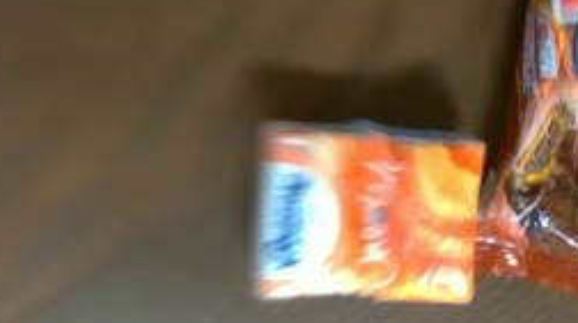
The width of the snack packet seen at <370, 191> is 7.2 cm.
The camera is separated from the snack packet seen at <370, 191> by 25.0 cm.
